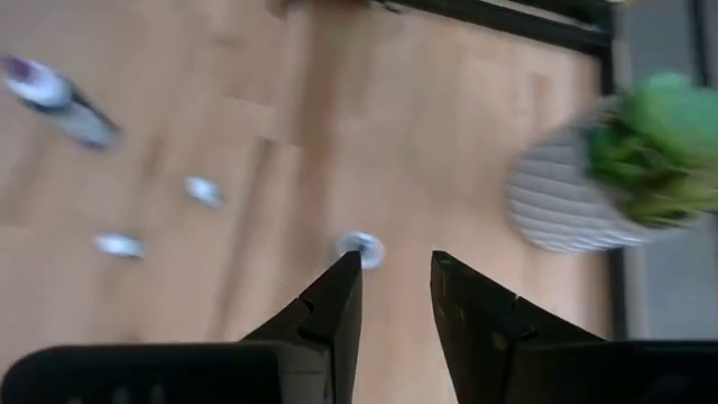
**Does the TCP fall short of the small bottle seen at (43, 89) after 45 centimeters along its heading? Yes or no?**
no

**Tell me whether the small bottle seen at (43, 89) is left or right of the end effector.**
left

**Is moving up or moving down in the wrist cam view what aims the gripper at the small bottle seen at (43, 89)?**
up

